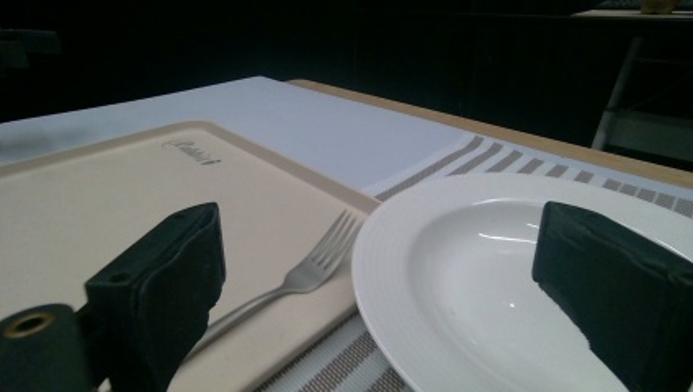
Q: Which of the two, the spot at (489, 57) or the spot at (522, 250), is further from the camera?
A: spot at (489, 57)
Q: what depth is the plate at (491, 276) at
Measure in mm. Digits only.
A: 214
Q: The spot at (445, 61) is it farther from camera than the spot at (487, 196)?
A: yes
Q: The spot at (597, 113) is how far from the camera? Measure in mm. Digits only.
A: 1460
Q: ok so the spot at (200, 222) and the spot at (461, 77), which one is further away from the camera in this shot
A: spot at (461, 77)
Q: Tell me how far it is between the spot at (597, 113) and the plate at (491, 276). Measure in mm. Digits only.
A: 1617
